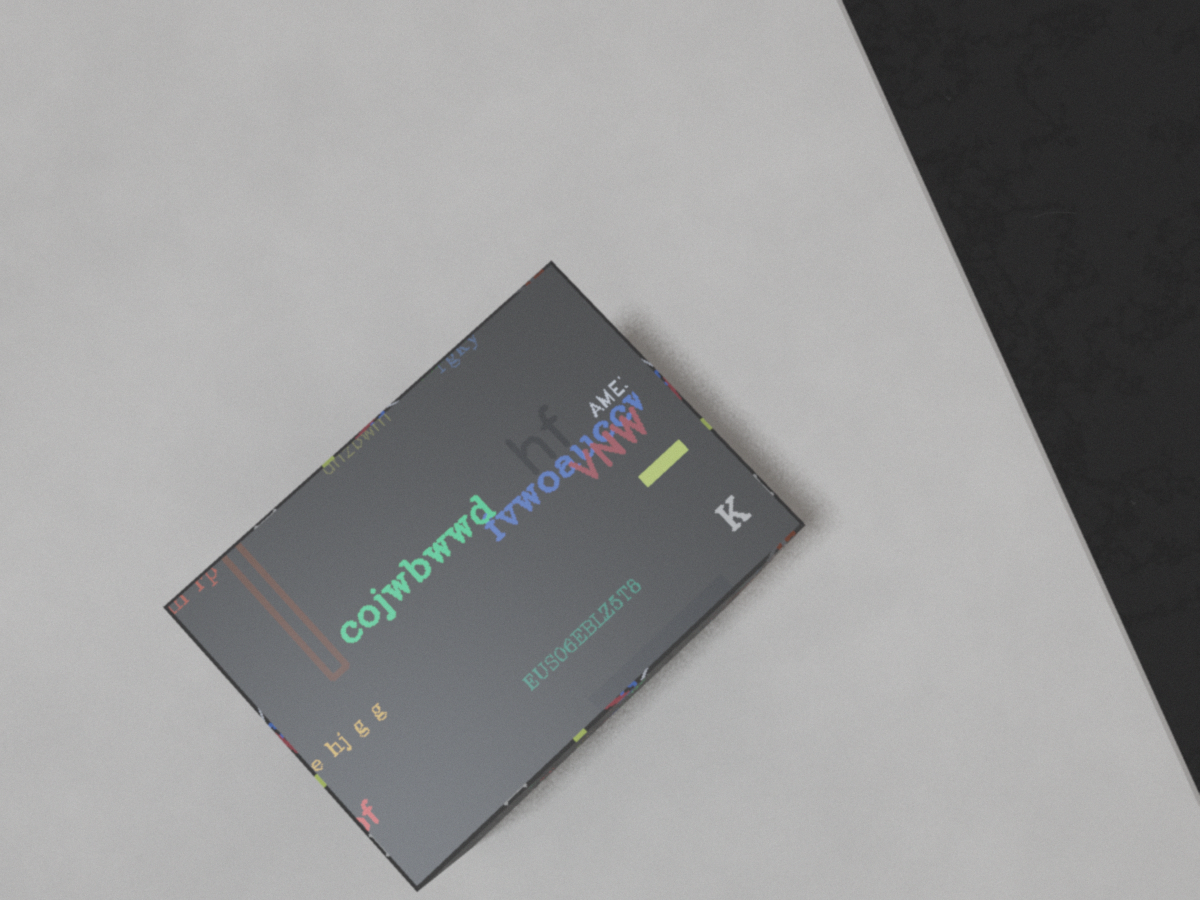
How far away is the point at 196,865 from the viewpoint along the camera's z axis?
1.452ft

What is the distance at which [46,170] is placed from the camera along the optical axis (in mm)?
475

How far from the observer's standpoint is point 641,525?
0.997 feet

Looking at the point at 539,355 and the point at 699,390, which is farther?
the point at 699,390

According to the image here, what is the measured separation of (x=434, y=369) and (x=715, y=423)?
16.8 cm

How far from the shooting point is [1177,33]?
1.246 metres

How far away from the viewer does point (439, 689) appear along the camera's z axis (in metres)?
0.298

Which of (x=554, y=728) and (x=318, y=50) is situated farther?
(x=318, y=50)

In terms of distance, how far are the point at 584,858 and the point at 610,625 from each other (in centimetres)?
16.2

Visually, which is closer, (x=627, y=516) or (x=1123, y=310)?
(x=627, y=516)

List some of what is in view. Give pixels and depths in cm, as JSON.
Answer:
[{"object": "box", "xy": [484, 574], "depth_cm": 30.2}]

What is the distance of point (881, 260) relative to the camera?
18.66 inches

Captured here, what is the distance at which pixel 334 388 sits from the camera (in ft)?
1.527

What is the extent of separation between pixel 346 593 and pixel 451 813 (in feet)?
0.138

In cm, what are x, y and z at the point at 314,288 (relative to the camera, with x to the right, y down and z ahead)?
(-7.8, -4.4, 47.0)

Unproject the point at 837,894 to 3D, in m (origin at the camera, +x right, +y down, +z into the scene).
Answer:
(0.061, 0.114, 0.443)

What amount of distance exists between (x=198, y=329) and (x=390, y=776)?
0.207 m

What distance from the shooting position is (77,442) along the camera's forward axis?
0.462 metres
